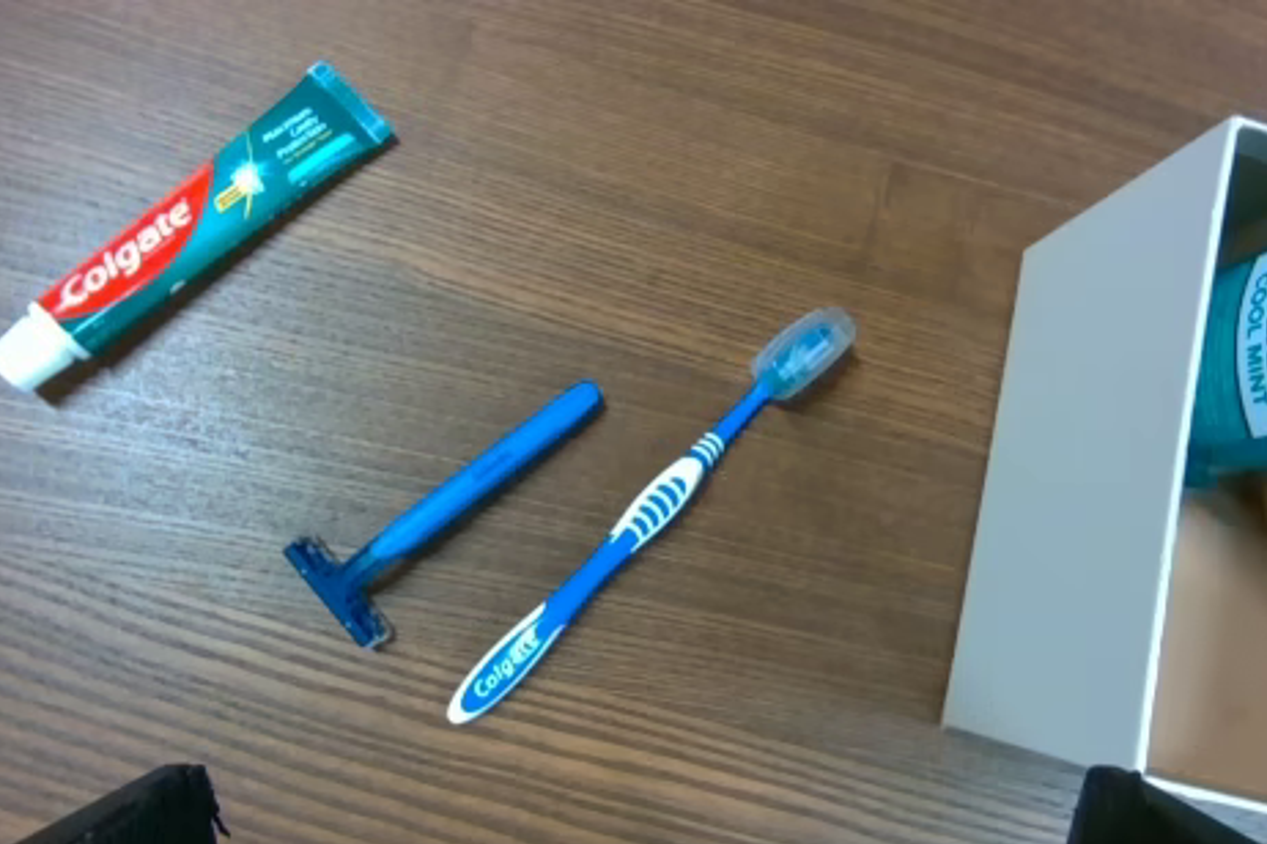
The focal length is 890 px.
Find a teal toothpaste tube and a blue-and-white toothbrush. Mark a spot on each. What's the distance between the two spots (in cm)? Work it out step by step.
Teal toothpaste tube: pixel (322, 127), depth ≈ 29.5 cm
Blue-and-white toothbrush: pixel (815, 341), depth ≈ 30.4 cm
Gap across the image ≈ 18.0 cm
Depth gap = 30.4 - 29.5 = 0.9 cm
Distance = sqrt(gap across the image^2 + depth gap^2) = sqrt(18.0^2 + 0.9^2) = 18.0 cm
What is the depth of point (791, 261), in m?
0.327
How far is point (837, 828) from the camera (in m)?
0.306
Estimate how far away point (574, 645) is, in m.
0.299
